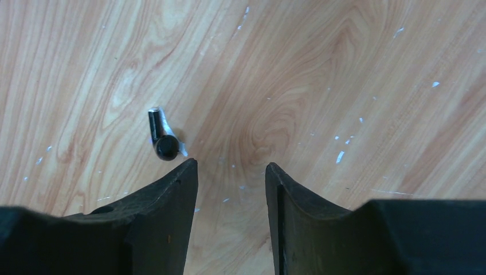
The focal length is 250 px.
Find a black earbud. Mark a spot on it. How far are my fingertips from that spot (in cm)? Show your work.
Where the fingertips would meet: at (230, 166), depth ~ 14.9 cm
Black earbud: at (164, 141), depth ~ 14.3 cm
Forward = object depth - fingertip depth = 14.3 - 14.9 = -0.6 cm
Right of the fingertips ~ -3.8 cm
Down from the fingertips ~ -1.5 cm
Distance = sqrt(forward**2 + right**2 + down**2) = sqrt((-0.6)**2 + (-3.8)**2 + (-1.5)**2) = 4.1 cm
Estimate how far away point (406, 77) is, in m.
0.144
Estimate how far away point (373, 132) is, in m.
0.153
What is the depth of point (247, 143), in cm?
15.3
